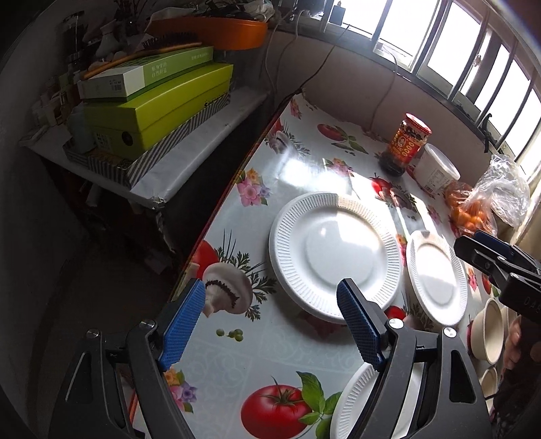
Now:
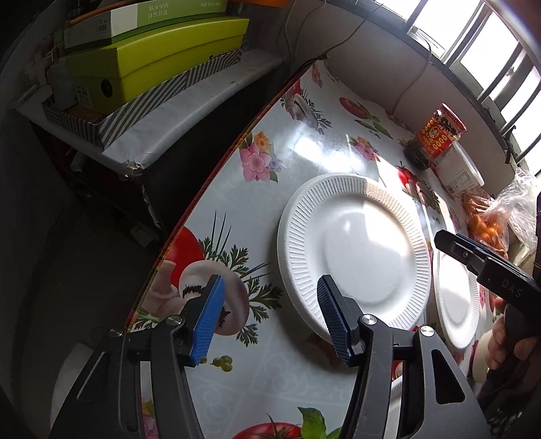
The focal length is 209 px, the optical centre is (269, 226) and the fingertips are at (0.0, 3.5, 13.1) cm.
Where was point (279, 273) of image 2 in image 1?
[272, 269]
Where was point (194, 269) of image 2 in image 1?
[212, 269]
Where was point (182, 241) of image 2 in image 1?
[203, 250]
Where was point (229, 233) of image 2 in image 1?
[235, 243]
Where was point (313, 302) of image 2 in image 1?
[301, 288]
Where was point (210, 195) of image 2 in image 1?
[219, 218]
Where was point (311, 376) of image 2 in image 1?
[304, 344]
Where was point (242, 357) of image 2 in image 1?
[249, 330]
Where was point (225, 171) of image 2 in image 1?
[228, 200]
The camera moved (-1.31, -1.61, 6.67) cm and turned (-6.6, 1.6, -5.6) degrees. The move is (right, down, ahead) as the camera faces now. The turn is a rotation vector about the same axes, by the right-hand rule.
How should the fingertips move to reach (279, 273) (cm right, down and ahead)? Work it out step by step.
Match in image 1: (272, 269)
Lens distortion: small
Corrected for the turn = (272, 269) rotated by (6.6, -1.6, 5.6) degrees = (263, 244)
Parallax in y = 244 − 273 = -29 px
Pixels from centre = 244 − 226 = 18 px
Depth = (focal length × move down − pixels from centre × move ahead) ÷ parallax = (209 × (-1.61) − 18 × 6.67) ÷ (-29) = (-336.49 − 120.06) ÷ (-29) = -456.55 ÷ (-29) = 15.7 cm
Right of the camera = (x − centre x) × depth ÷ focal length = (279 − 269) × 15.7 ÷ 209 = 0.8 cm
Down from the camera = (y − centre y) × depth ÷ focal length = (273 − 226) × 15.7 ÷ 209 = 3.5 cm
Offset = (right, down, depth) − fingertips = (0.8, 3.5, 15.7) − (0.0, 3.5, 13.1) = (0.8, 0.0, 2.6) cm
If I closed now, would that point be between the fingertips? no
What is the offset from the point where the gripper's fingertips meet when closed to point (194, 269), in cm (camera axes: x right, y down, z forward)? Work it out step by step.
Match in image 1: (212, 269)
Lens distortion: small
Corrected for the turn = (212, 269) rotated by (6.6, -1.6, 5.6) degrees = (204, 239)
Parallax in y = 239 − 269 = -30 px
Pixels from centre = 239 − 226 = 13 px
Depth = (focal length × move down − pixels from centre × move ahead) ÷ parallax = (209 × (-1.61) − 13 × 6.67) ÷ (-30) = (-336.49 − 86.71) ÷ (-30) = -423.2 ÷ (-30) = 14.1 cm
Right of the camera ≈ -5.3 cm
Down from the camera ≈ 3.1 cm
Offset = (right, down, depth) − fingertips = (-5.3, 3.1, 14.1) − (0.0, 3.5, 13.1) = (-5.3, -0.4, 1.0) cm
If I closed now, would that point be between the fingertips? no
